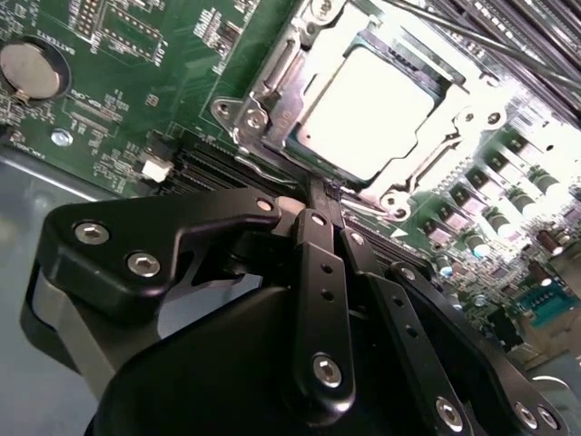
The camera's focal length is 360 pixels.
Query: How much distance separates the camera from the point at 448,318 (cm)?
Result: 10.3
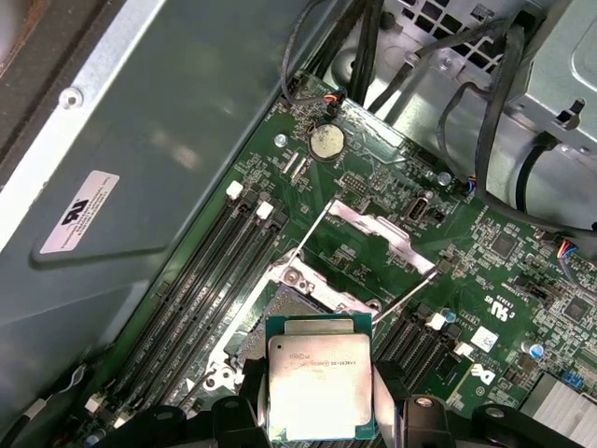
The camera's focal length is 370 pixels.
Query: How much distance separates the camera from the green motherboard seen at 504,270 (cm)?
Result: 22.0
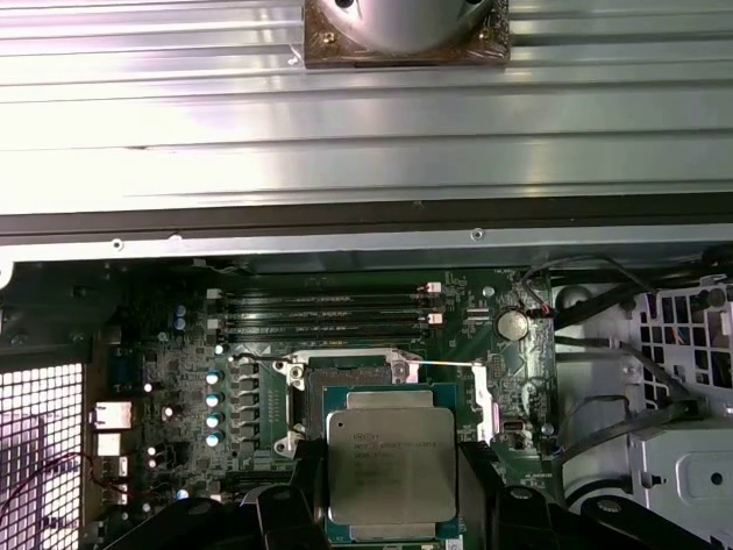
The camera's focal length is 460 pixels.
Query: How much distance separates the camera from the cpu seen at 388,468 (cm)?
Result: 15.4
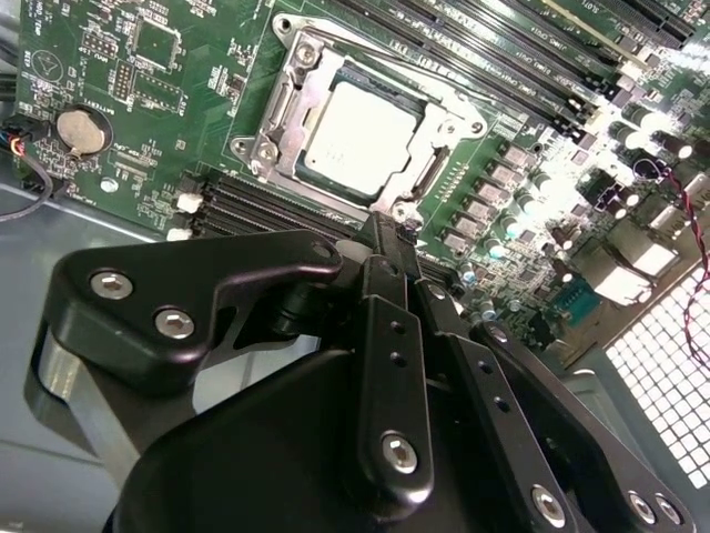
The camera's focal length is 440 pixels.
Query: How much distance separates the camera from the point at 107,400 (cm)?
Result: 6.5
